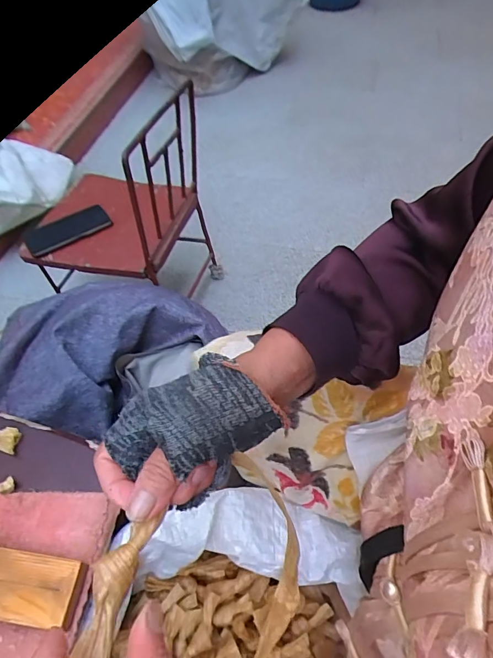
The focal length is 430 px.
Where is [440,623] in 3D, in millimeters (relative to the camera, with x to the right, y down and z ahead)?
(66, 100, 147)

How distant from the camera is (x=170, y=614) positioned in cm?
42.8

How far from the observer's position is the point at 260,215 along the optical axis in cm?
128.0

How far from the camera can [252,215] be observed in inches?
50.22

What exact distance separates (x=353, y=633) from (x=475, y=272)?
0.904 ft

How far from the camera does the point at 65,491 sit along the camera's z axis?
1.255 feet

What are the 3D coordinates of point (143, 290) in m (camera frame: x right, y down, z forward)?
(-0.147, -0.055, 0.614)

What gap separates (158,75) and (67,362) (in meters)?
1.870

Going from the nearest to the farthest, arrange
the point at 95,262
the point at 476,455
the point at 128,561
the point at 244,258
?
the point at 476,455
the point at 128,561
the point at 95,262
the point at 244,258

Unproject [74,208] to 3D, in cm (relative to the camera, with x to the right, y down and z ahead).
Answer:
(-38.1, -26.6, 95.6)

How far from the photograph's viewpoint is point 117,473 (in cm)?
25.5

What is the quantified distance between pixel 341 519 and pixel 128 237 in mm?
662

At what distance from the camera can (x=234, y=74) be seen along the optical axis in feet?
5.898

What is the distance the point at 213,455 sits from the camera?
25.1 cm

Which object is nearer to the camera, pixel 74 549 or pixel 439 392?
pixel 439 392

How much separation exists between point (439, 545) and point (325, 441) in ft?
0.707

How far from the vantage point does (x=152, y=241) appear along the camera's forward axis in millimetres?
789

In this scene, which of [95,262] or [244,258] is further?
[244,258]

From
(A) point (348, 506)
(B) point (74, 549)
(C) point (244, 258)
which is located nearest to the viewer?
(B) point (74, 549)

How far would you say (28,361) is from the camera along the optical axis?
601mm

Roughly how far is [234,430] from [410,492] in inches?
3.94

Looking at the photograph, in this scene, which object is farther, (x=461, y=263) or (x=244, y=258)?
(x=244, y=258)

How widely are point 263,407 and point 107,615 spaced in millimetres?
133
